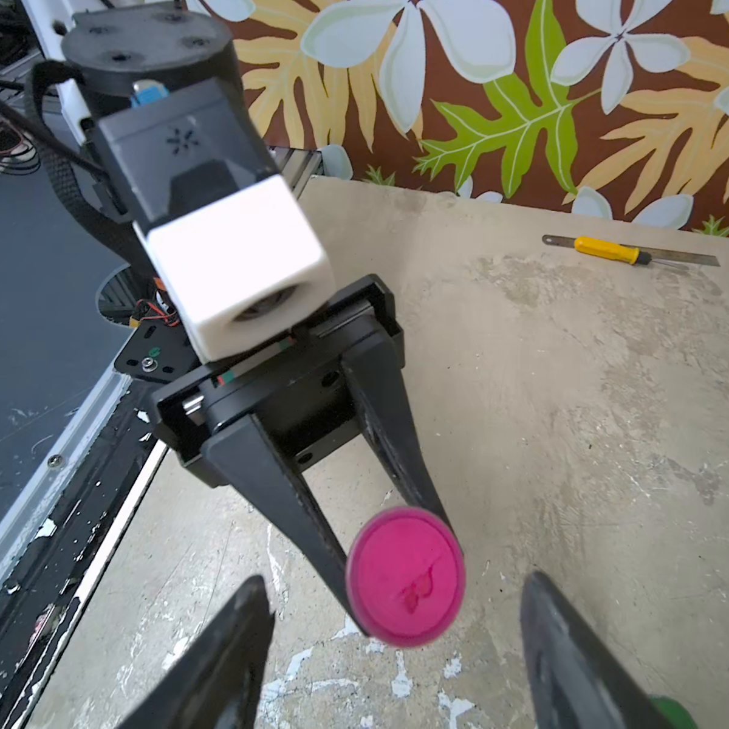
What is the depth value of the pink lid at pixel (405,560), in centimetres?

I'd estimate 11.3 cm.

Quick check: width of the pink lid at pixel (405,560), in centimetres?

3.2 cm

